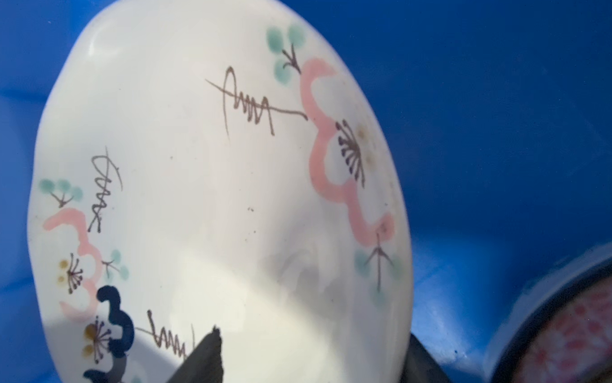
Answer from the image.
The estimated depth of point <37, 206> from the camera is 16.5 centimetres.
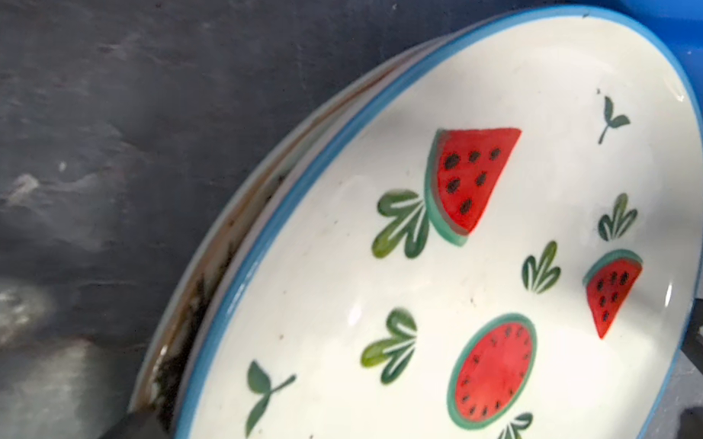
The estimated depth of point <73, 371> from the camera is 12.4 centimetres.
